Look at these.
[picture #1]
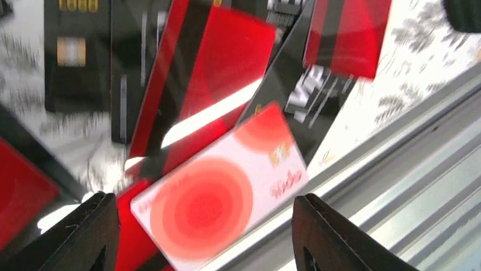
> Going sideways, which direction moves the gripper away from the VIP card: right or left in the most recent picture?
Right.
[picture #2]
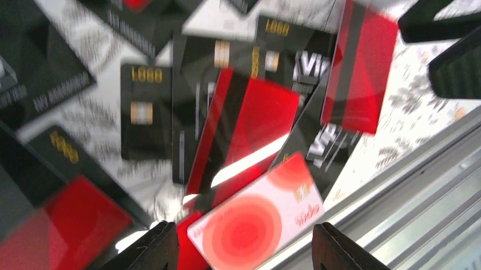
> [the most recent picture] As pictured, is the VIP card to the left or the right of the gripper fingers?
Left.
